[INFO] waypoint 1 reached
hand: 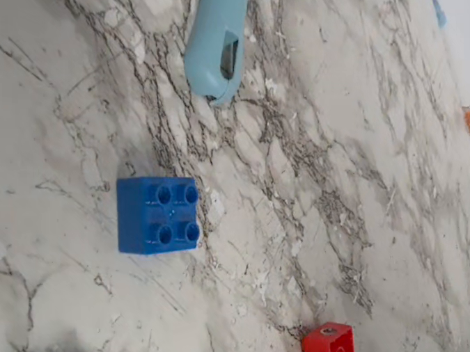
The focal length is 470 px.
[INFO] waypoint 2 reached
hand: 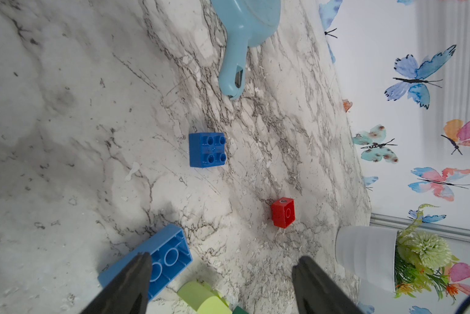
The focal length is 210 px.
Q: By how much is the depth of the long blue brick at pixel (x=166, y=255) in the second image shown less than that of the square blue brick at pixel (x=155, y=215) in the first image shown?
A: 1.6 in
